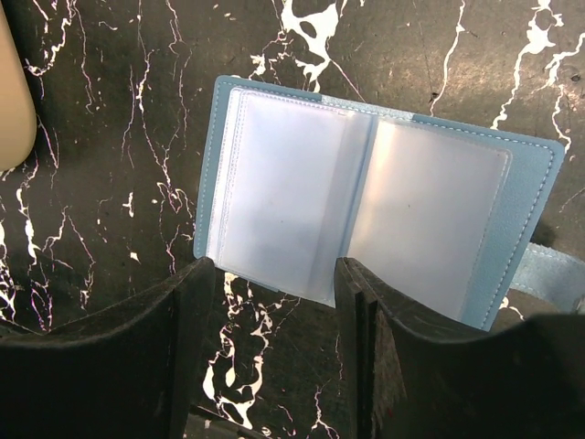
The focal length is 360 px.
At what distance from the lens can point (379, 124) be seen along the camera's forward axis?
158 mm

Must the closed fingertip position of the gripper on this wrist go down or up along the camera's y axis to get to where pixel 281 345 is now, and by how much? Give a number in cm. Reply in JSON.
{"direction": "down", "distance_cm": 5.5}

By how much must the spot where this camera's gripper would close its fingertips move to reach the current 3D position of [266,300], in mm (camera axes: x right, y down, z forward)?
(-7, 28, 59)

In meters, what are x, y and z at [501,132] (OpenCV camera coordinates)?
(0.085, -0.037, 0.145)

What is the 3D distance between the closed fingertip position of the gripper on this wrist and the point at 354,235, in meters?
0.046

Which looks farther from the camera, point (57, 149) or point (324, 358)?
point (57, 149)

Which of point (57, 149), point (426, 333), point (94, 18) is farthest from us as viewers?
point (57, 149)

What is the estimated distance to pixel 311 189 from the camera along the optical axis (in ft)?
0.572

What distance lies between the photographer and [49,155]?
0.239m

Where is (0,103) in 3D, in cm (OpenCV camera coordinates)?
(-17.8, -7.2, 21.6)

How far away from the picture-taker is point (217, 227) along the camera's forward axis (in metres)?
0.193

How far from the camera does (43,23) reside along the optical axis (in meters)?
0.215

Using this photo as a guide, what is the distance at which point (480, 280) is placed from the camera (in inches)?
6.22

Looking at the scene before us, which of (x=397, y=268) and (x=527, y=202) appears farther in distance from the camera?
(x=397, y=268)

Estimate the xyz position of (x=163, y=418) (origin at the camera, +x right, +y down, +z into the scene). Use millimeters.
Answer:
(-31, 46, 84)

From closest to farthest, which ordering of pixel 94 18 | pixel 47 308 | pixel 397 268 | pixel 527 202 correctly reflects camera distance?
pixel 527 202
pixel 397 268
pixel 94 18
pixel 47 308

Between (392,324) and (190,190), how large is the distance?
0.158 metres

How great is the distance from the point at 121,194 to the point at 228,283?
0.089 meters

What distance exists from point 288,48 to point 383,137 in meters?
0.063

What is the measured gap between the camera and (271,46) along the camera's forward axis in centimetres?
17.3

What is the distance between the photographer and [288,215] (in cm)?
18.1

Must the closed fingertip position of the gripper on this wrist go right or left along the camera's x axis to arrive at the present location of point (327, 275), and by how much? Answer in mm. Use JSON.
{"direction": "right", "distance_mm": 25}

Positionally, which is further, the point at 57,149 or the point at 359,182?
the point at 57,149

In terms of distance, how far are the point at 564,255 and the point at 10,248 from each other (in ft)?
1.171

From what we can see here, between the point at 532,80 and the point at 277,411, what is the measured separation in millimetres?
220

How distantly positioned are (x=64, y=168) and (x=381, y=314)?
0.237 m

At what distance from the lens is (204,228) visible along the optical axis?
0.666ft
